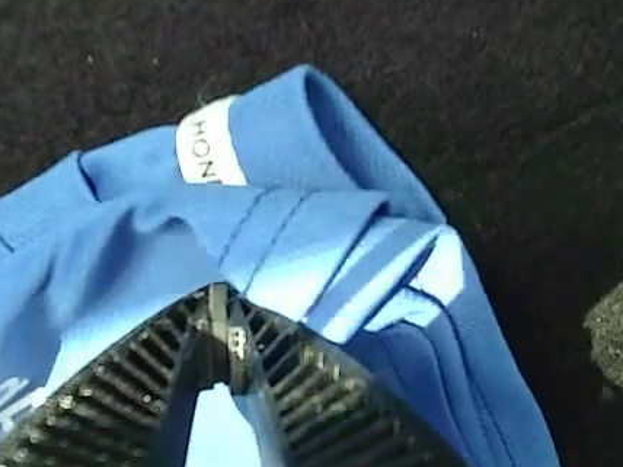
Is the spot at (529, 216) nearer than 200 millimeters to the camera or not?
yes
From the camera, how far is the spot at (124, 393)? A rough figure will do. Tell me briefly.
Roughly 97 millimeters.
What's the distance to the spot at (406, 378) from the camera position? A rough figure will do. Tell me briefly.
126 millimeters, roughly.
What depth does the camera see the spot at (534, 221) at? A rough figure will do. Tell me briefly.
Maybe 138 millimeters.
